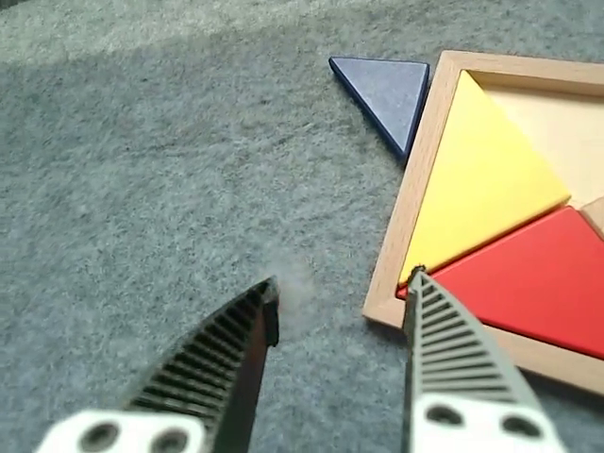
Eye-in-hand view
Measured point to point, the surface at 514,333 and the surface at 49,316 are 20.2 cm apart.
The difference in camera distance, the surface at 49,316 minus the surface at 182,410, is 12.6 cm.
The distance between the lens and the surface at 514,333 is 14.0 cm.
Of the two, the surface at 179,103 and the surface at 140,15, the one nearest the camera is the surface at 179,103.
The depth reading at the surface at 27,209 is 23.6 cm.
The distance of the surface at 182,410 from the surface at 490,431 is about 5.4 cm.
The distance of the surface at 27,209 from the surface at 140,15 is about 13.7 cm.
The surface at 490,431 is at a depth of 7.2 cm.
